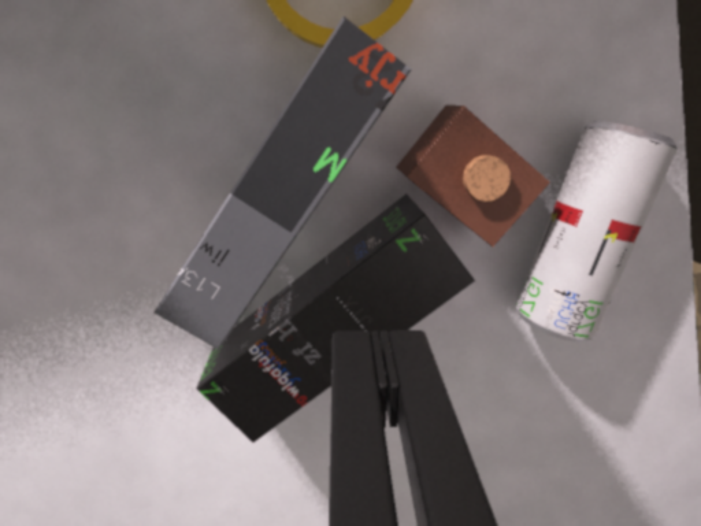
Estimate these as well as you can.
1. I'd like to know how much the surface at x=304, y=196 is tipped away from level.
0°
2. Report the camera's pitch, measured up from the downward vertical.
18°
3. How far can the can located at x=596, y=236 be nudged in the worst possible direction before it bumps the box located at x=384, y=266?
0.051 m
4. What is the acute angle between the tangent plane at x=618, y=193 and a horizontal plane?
19°
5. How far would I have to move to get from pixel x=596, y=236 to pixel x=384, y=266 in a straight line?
0.130 m
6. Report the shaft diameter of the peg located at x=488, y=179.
0.025 m
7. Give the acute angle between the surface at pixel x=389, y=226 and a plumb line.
0°
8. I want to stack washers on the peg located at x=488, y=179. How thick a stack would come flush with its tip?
0.008 m
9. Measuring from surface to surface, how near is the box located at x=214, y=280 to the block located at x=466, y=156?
0.050 m
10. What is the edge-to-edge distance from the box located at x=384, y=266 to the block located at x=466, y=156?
0.009 m
